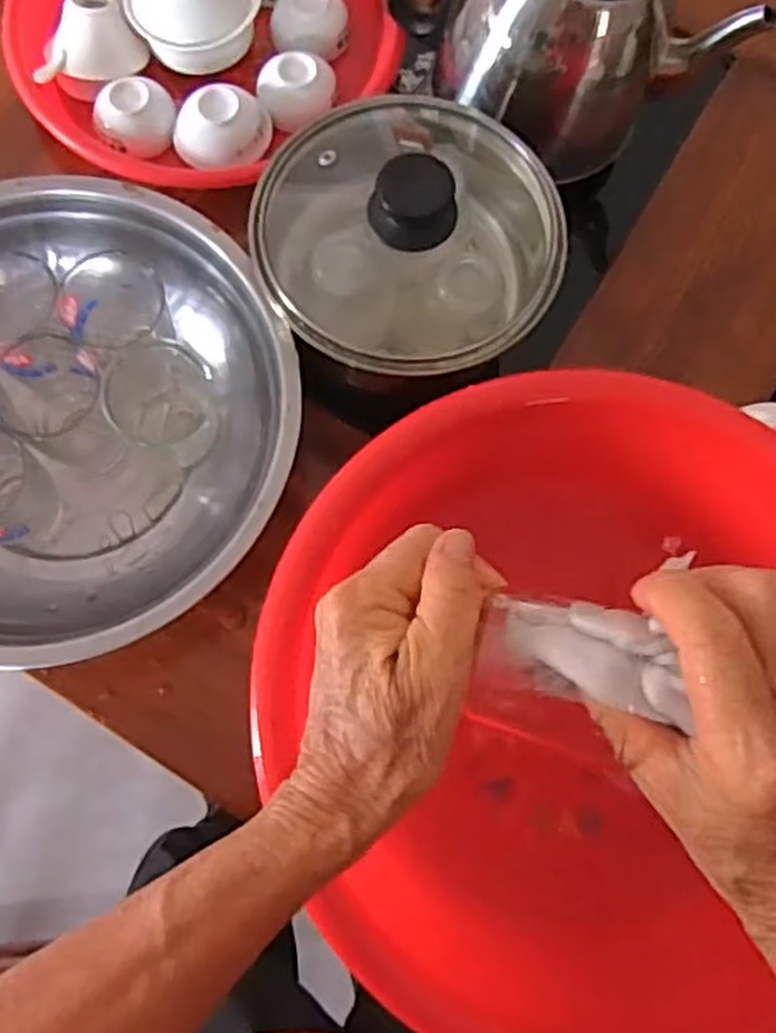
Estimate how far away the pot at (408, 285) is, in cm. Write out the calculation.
Edges: (277, 309), (550, 176)
Actual size: about 16.8 cm
Apparent size = sqrt((550 - 277)^2 + (309 - 176)^2) = 304 px
Focal length: about 850 px
Distance from the camera = focal length * actual size / apparent size = 850 * 16.8 / 304 = 47.0 cm
